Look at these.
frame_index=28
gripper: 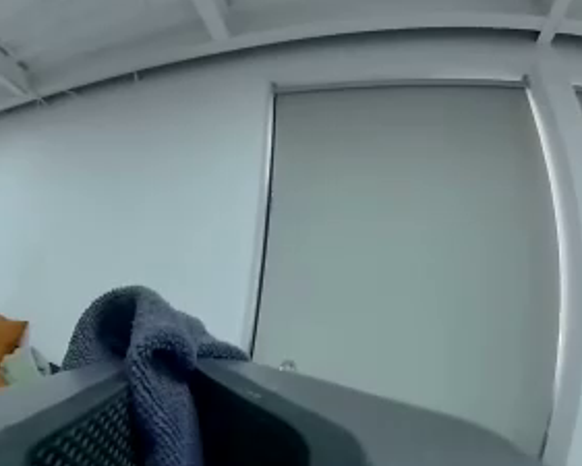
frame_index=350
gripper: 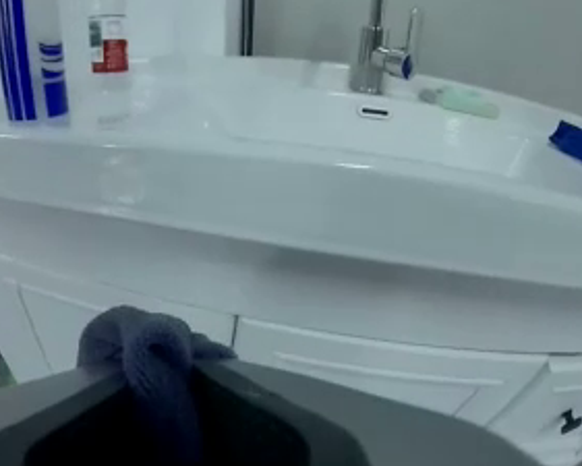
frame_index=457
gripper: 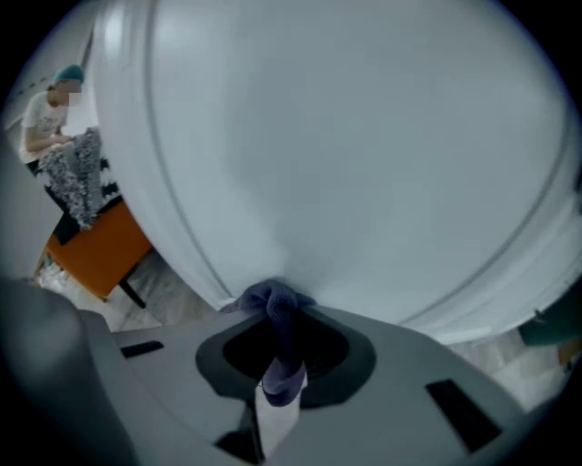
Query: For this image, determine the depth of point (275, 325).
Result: About 0.08 meters.
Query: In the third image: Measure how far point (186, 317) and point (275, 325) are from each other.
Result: About 0.48 meters.
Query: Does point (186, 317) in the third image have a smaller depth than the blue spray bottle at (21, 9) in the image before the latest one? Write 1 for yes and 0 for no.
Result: 0
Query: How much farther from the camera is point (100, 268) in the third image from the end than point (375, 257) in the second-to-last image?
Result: 1.39 meters.
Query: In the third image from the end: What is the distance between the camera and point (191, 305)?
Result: About 1.46 meters.
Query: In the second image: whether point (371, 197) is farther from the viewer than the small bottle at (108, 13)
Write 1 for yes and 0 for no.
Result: 0
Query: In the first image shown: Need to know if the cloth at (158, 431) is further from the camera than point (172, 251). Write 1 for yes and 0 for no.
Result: 0
